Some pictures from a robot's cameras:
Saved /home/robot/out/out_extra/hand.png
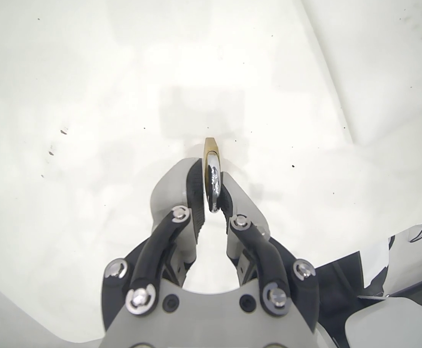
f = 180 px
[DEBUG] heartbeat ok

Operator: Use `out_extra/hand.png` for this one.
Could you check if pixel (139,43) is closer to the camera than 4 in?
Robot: No.
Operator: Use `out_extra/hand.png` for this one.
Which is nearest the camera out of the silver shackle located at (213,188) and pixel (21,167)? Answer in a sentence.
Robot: Pretty sure it's the silver shackle located at (213,188).
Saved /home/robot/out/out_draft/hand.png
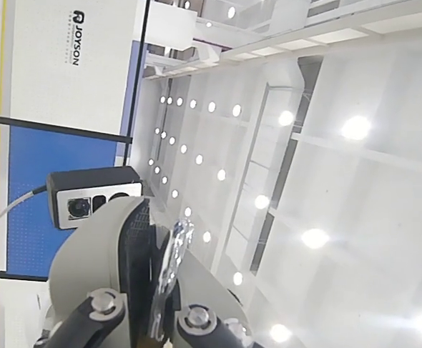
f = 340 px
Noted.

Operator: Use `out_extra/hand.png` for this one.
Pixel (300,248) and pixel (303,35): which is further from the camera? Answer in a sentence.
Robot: It would be pixel (300,248).
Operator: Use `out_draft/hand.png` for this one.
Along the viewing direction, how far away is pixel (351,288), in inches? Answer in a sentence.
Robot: It's about 286.7 in away.
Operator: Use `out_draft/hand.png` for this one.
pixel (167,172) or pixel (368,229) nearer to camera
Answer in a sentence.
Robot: Pixel (368,229) is closer.
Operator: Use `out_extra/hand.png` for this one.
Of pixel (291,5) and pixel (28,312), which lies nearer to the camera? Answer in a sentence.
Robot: The nearer one is pixel (291,5).
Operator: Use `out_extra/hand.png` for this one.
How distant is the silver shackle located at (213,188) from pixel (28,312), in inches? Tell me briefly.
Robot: Close to 14.1 in.
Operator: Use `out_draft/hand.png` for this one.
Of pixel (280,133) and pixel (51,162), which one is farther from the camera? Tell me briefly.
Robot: Probably pixel (280,133).
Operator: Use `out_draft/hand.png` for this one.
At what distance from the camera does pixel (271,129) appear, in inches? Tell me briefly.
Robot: Estimated at 427.9 in.
